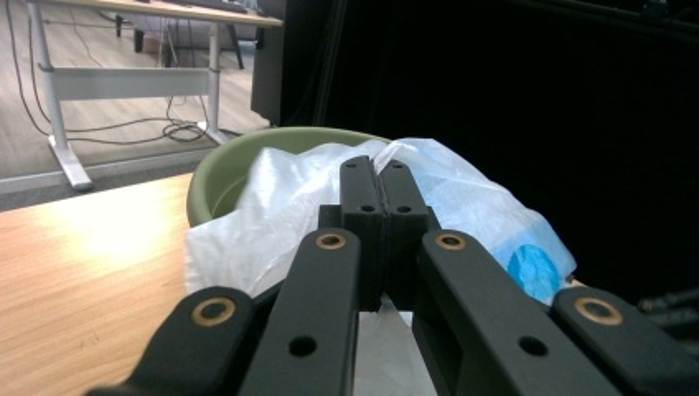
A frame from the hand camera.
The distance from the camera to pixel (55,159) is 156.6 centimetres.
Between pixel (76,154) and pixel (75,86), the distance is 31.8 centimetres.
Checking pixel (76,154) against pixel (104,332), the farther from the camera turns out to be pixel (76,154).
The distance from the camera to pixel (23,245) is 38.4 centimetres.
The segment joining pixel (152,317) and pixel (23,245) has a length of 17.9 centimetres.
